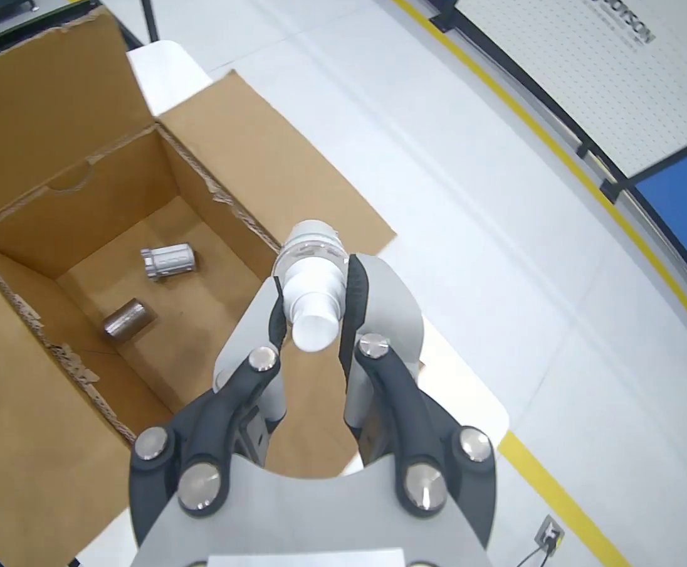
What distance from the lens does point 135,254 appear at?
42.7 centimetres

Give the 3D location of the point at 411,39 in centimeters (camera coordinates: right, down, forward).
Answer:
(40.5, -143.3, 168.8)

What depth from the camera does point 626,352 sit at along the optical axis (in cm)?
151.0

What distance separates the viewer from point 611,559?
1215 millimetres

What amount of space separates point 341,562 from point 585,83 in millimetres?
2332

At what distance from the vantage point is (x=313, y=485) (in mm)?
62

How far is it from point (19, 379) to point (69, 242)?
0.203 meters

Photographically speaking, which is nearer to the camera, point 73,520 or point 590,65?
point 73,520

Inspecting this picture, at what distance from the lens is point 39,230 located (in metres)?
0.314

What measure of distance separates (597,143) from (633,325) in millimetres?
1052

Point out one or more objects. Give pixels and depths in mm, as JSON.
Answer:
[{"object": "ribbed silver metal cylinder", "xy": [167, 261], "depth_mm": 400}, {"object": "white bottle", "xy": [310, 254], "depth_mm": 122}, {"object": "smaller dark cylinder", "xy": [128, 320], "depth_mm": 377}]

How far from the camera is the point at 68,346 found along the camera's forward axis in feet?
0.950

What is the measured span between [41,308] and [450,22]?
8.106 feet

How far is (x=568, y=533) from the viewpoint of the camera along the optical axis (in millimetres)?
1190

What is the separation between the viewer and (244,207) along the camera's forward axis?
1.100ft

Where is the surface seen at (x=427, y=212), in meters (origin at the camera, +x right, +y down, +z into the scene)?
(0.371, -0.305, 1.372)

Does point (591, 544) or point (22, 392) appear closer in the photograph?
point (22, 392)
